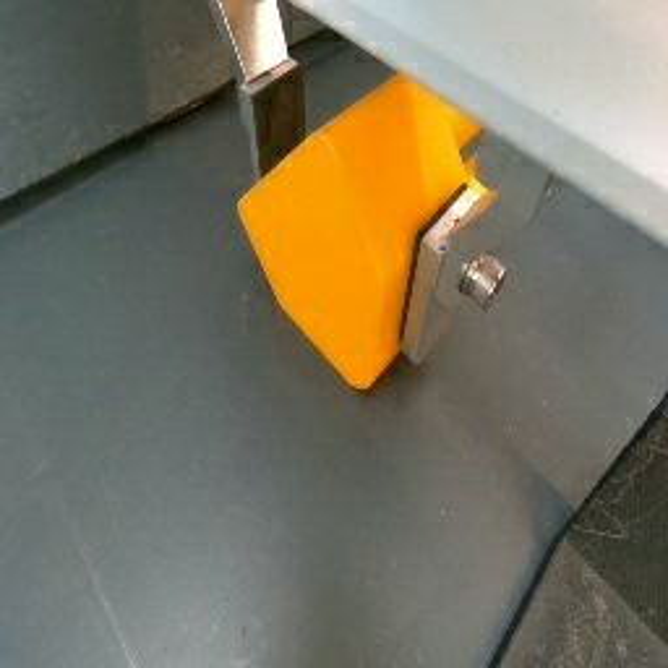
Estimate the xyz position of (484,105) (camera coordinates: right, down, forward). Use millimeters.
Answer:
(26, -28, 67)

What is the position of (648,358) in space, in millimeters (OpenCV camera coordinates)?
(121, 7, 151)

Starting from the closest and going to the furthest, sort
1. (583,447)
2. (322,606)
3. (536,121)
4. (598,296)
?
(536,121), (322,606), (583,447), (598,296)

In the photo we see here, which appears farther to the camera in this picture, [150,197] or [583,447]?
[150,197]

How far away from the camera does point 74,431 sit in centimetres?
13.0

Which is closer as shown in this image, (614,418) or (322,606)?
(322,606)

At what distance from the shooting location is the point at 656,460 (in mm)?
102

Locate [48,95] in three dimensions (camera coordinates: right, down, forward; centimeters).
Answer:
(-11.7, -7.5, 16.9)

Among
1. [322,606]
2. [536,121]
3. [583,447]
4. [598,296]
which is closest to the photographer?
[536,121]

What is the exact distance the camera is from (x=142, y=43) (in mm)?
186

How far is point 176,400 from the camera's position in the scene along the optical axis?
136 millimetres

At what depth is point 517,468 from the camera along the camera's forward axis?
0.130 meters

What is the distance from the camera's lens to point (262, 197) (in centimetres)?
14.0

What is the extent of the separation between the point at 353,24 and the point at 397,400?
0.294 feet

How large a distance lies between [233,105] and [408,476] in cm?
16.8

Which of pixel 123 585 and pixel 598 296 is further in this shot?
pixel 598 296

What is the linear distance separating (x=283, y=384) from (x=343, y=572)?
0.050 m

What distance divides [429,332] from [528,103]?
0.073 metres

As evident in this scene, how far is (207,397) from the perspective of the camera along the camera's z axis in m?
0.137

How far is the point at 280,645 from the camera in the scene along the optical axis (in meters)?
0.105

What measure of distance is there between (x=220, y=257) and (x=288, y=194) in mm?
49

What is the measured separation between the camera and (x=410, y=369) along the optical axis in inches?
5.70
